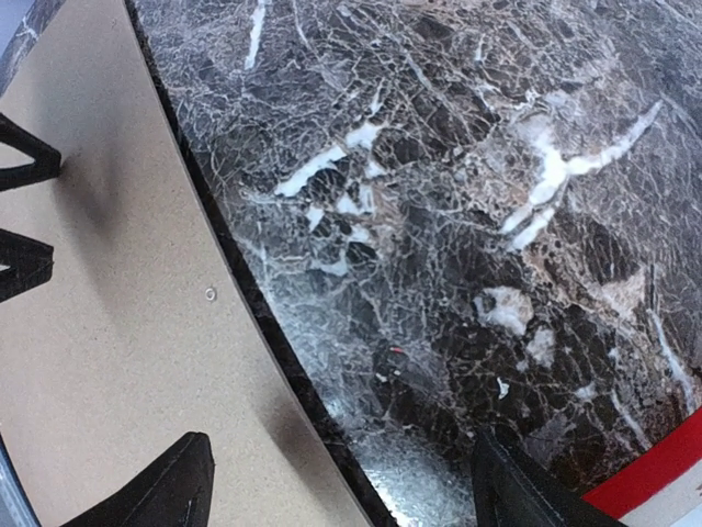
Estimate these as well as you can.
### camera to the spot at (x=289, y=329) distance pls
a. 28 mm
b. 118 mm
c. 241 mm
d. 58 mm
b. 118 mm

### Give me the range from the camera to the spot at (x=124, y=270).
a. 140 mm
b. 606 mm
c. 67 mm
d. 291 mm
a. 140 mm

### What depth does the camera see the spot at (x=262, y=109) at?
a. 425 mm
b. 125 mm
c. 784 mm
d. 230 mm
b. 125 mm

### Would you say the spot at (x=559, y=374) or the spot at (x=517, y=503) is farther from the camera?
a. the spot at (x=517, y=503)
b. the spot at (x=559, y=374)
b. the spot at (x=559, y=374)

### From the camera, how far is the spot at (x=129, y=98)?
a. 215 mm
b. 146 mm
b. 146 mm

### please estimate depth for the spot at (x=252, y=192)
a. 83 mm
b. 124 mm
b. 124 mm

